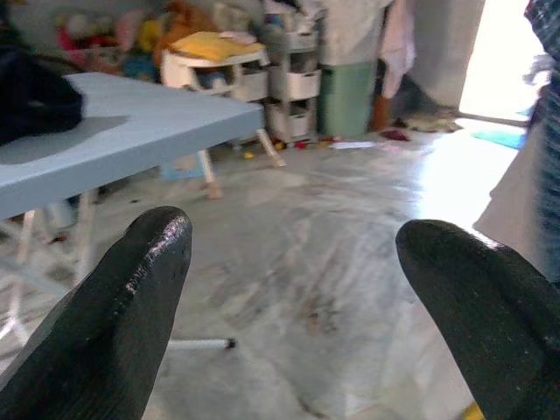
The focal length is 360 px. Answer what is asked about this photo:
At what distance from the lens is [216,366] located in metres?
0.993

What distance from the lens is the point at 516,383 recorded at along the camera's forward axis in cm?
6.4

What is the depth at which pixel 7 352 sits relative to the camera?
1007 mm

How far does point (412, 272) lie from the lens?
0.321 feet

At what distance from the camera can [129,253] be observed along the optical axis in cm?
7.3

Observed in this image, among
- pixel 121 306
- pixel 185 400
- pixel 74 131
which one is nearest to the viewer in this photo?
pixel 121 306

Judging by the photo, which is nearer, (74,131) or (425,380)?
(74,131)

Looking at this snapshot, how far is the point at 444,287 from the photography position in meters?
0.084

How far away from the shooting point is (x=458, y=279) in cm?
7.8

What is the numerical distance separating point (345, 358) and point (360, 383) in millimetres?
83

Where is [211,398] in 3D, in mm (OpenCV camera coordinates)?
(-186, 490, 915)

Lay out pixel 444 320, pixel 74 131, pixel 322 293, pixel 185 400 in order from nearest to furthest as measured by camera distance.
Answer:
1. pixel 444 320
2. pixel 74 131
3. pixel 185 400
4. pixel 322 293

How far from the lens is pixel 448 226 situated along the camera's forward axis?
9.0 cm

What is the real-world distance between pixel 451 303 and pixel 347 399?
96.7 centimetres

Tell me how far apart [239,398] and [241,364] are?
3.83 inches

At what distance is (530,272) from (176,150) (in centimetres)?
59.5

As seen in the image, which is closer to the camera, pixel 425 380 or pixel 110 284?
pixel 110 284

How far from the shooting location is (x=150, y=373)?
0.249 ft

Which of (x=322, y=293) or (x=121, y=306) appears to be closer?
(x=121, y=306)

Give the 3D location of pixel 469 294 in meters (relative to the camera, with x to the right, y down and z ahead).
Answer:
(0.040, 0.018, 0.075)

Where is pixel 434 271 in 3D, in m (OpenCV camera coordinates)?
(0.037, 0.015, 0.087)

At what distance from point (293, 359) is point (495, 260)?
1.029 meters

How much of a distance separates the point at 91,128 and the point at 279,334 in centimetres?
77.2
